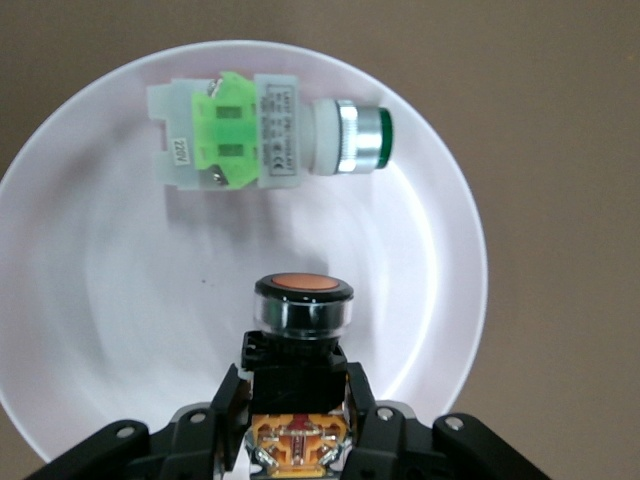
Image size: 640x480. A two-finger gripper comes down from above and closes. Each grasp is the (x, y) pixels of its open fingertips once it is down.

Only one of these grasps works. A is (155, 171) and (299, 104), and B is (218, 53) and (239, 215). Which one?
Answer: B

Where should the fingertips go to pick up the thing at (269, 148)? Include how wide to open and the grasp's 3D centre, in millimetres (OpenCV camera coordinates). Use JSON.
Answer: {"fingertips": [[267, 50], [273, 218]], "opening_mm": 61, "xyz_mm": [-19, -39, 144]}

